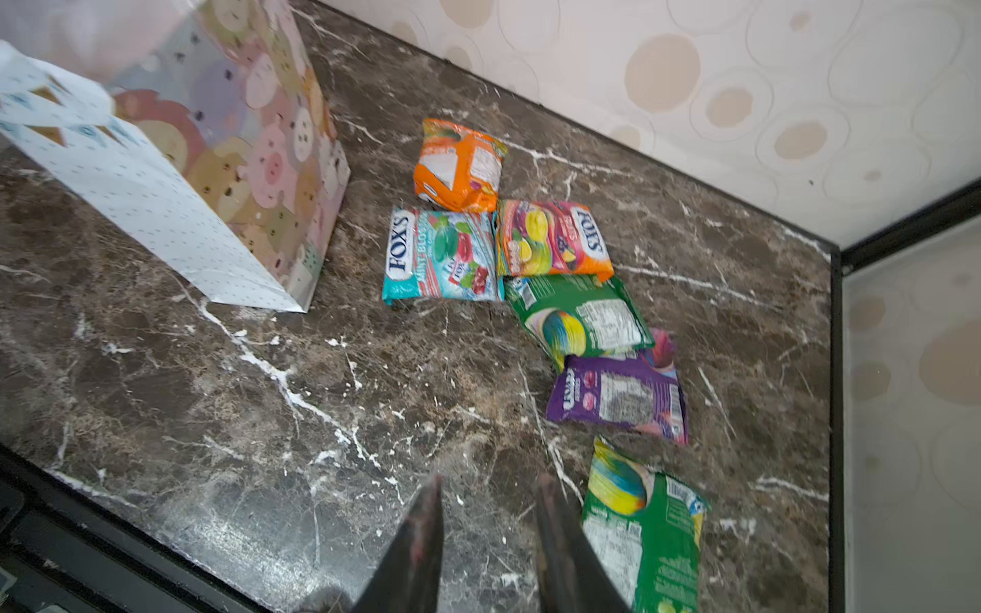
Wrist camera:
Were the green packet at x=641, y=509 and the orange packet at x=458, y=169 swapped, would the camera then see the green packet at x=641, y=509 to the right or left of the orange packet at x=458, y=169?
Left
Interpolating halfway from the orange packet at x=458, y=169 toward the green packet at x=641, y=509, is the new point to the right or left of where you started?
Right
